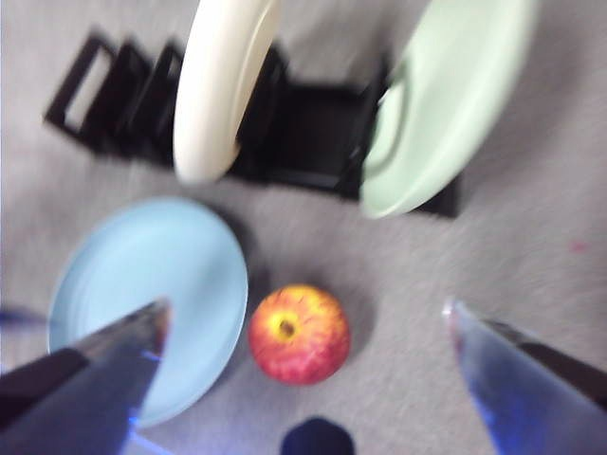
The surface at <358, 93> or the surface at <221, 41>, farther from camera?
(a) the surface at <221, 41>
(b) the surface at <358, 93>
(b)
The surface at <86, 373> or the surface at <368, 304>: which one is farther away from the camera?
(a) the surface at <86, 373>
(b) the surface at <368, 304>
(b)
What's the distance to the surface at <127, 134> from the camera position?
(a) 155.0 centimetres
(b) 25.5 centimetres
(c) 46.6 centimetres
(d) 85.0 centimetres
(c)
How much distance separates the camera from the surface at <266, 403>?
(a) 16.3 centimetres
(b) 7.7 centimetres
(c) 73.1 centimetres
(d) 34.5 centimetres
(d)
